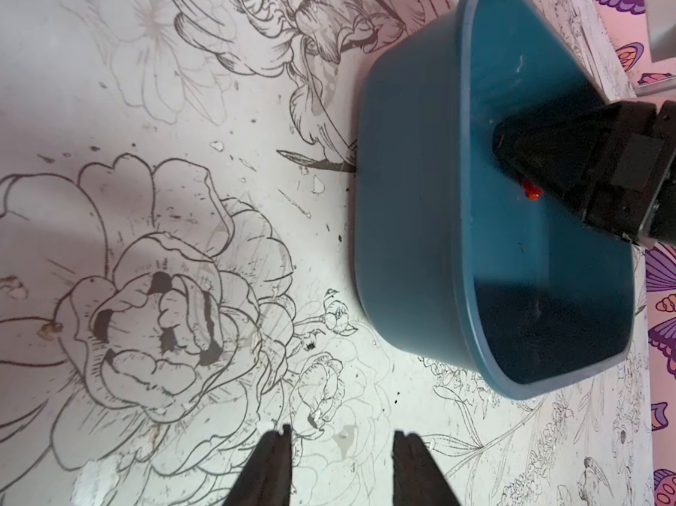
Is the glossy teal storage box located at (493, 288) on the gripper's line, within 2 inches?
nope
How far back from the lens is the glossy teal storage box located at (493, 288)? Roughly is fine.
10 inches
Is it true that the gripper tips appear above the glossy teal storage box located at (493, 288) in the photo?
nope
